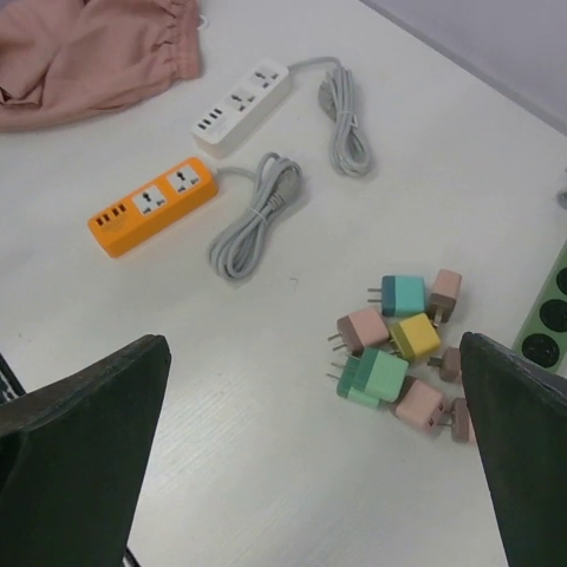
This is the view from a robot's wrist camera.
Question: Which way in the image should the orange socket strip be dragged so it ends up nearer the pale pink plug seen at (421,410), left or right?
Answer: right

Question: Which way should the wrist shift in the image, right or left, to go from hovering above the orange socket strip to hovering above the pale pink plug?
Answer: right

